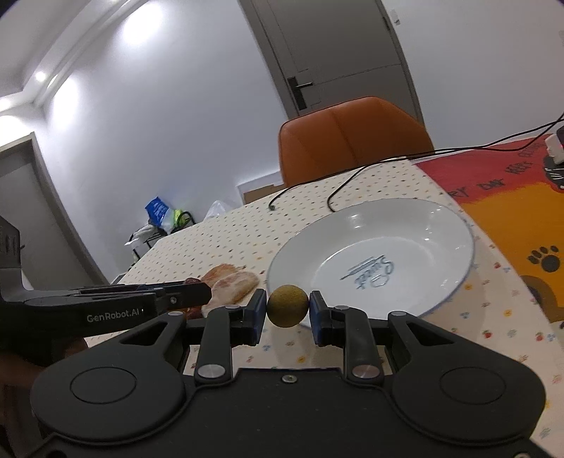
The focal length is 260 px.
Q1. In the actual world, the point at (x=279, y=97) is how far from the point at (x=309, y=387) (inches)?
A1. Around 71 in

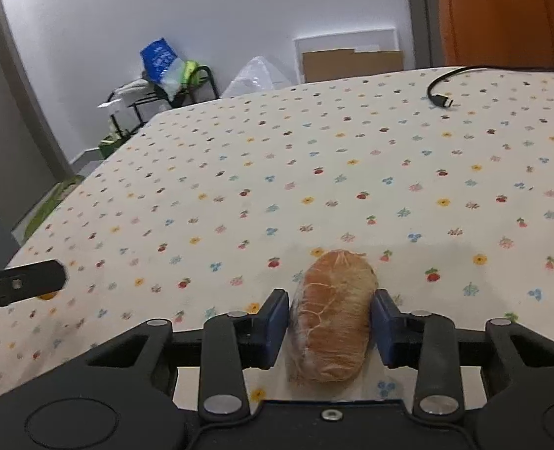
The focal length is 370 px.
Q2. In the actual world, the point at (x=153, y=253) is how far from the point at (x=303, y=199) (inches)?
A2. Around 4 in

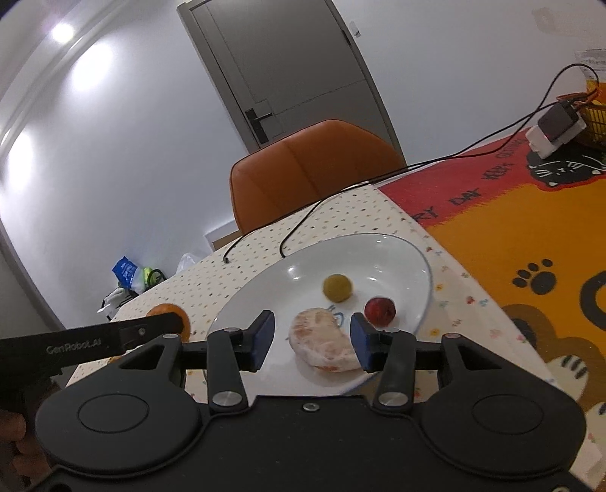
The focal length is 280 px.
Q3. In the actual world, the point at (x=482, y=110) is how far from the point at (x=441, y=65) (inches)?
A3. Around 10 in

